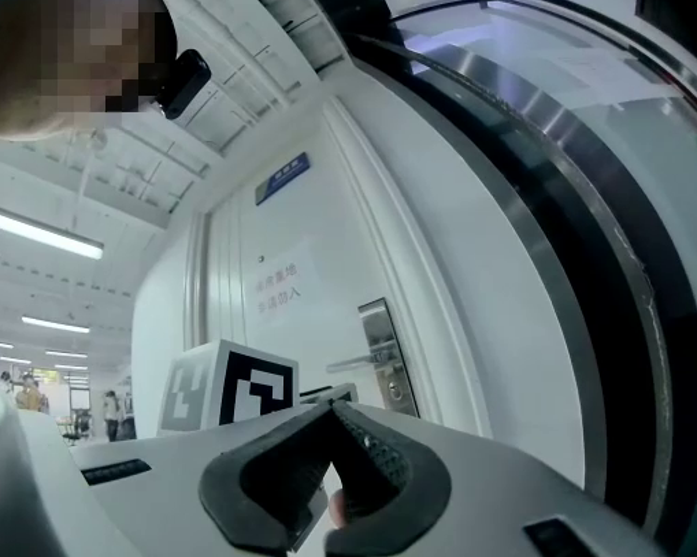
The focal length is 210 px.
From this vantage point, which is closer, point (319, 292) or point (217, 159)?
point (319, 292)

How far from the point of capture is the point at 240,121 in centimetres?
117.9

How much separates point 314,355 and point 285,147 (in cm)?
96.4

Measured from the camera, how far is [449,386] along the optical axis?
0.327 metres

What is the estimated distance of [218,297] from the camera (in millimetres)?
787

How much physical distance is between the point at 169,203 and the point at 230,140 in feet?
2.707

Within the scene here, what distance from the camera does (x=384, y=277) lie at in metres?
0.507

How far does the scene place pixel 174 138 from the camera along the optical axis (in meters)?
0.992

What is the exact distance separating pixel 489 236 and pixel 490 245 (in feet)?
0.074

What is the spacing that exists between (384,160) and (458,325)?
497 millimetres

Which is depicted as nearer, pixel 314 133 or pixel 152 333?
pixel 314 133

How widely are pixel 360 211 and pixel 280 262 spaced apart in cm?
31.5

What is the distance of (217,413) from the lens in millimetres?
82

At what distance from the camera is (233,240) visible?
0.859 meters

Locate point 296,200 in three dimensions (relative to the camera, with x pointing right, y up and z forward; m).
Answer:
(-0.191, 0.298, 0.747)

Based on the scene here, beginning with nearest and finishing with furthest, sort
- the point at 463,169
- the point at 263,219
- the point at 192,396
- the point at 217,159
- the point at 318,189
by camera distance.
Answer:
the point at 192,396 < the point at 463,169 < the point at 318,189 < the point at 263,219 < the point at 217,159

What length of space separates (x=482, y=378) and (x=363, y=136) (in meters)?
0.738

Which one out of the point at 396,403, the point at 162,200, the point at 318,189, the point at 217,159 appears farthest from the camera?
the point at 162,200

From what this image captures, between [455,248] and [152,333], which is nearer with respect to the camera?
[455,248]

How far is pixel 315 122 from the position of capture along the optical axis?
0.869 metres

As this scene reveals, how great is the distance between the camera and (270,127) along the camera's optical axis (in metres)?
1.053

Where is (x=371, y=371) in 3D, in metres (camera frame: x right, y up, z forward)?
(0.057, -0.211, 0.444)

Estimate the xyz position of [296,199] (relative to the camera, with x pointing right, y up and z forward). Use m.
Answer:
(-0.191, 0.304, 0.749)
